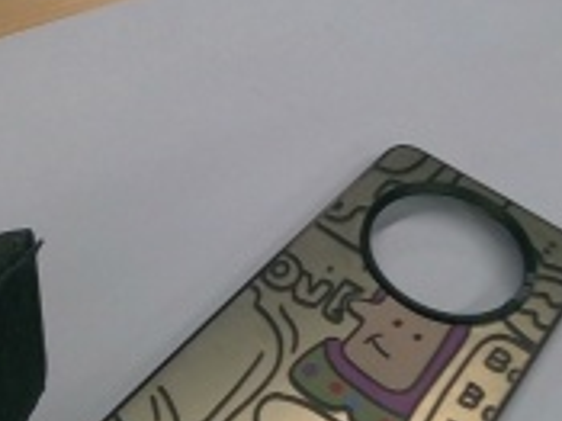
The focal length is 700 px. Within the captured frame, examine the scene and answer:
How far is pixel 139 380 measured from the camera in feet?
0.65

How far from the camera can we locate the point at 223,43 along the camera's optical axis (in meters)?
0.30

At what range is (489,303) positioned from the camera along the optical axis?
8.96 inches

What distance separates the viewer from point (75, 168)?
249mm

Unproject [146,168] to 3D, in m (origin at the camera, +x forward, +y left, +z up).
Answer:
(0.253, 0.049, 0.015)

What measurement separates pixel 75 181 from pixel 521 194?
0.533ft

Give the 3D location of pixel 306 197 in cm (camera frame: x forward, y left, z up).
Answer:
(25.0, -0.9, 0.4)

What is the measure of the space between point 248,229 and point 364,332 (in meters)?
0.06

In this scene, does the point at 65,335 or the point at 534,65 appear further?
the point at 534,65

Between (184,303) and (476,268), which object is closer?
(184,303)

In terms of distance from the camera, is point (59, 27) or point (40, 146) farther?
point (59, 27)

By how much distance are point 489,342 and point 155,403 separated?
0.10 m

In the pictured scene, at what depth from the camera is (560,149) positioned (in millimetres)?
280

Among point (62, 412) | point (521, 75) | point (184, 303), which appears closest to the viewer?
point (62, 412)

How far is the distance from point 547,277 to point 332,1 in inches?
6.85

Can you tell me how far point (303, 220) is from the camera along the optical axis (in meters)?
0.24

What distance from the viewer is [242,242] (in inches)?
9.20

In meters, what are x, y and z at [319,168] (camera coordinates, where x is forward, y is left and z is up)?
(0.261, -0.014, 0.015)

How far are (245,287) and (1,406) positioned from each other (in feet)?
0.42

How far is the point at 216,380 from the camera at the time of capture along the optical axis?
18.9 centimetres

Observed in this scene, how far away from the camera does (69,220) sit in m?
0.23

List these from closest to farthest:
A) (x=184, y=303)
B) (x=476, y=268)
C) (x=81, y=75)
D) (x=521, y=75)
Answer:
(x=184, y=303) → (x=476, y=268) → (x=81, y=75) → (x=521, y=75)

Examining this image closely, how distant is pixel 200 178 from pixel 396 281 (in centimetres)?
7.8
